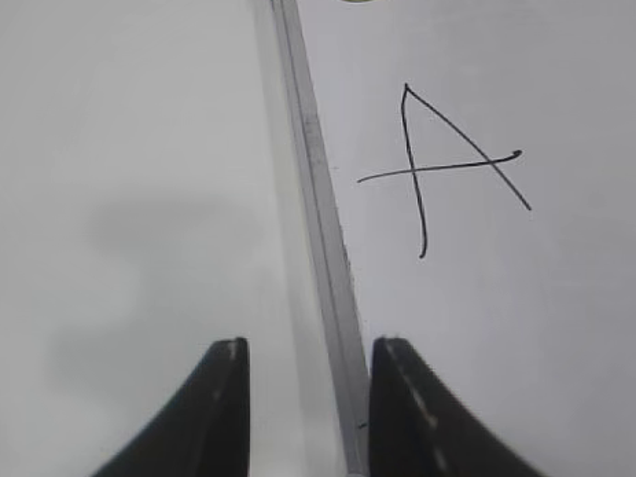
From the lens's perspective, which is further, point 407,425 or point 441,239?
point 441,239

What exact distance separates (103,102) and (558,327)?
363mm

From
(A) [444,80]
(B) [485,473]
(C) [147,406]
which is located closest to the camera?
(B) [485,473]

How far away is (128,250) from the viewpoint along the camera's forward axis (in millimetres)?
430

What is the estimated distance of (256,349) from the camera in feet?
1.252

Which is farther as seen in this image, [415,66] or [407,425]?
[415,66]

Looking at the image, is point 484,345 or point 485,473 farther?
point 484,345

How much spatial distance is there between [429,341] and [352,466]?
3.11 inches

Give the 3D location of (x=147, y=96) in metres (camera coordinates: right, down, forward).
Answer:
(-0.132, -0.109, 0.515)

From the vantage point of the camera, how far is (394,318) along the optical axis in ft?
1.262

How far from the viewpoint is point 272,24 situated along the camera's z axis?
1.817ft

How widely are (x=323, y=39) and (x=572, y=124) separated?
0.200m

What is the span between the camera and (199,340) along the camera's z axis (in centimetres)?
38.9

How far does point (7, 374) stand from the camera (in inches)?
15.20

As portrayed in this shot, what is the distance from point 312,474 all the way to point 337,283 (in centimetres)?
11.0

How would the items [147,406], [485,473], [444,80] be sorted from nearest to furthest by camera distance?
[485,473] < [147,406] < [444,80]

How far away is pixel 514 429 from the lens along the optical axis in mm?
344

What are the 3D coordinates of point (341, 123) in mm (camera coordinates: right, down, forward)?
(17, -82, 479)

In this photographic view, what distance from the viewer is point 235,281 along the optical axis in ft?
1.345

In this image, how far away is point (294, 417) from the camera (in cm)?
35.7

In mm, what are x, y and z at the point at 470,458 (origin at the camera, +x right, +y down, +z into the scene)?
(18, 26, 81)

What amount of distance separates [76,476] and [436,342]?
7.87 inches

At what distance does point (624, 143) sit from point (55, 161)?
0.390 metres
